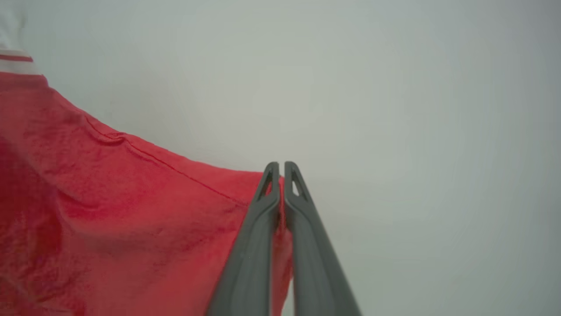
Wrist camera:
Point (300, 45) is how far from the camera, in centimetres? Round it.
36
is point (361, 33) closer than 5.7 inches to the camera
Nope.
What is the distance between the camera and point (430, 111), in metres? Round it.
0.32
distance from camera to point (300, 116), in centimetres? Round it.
34
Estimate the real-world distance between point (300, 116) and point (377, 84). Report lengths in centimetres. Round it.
13
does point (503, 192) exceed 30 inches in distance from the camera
Nope.
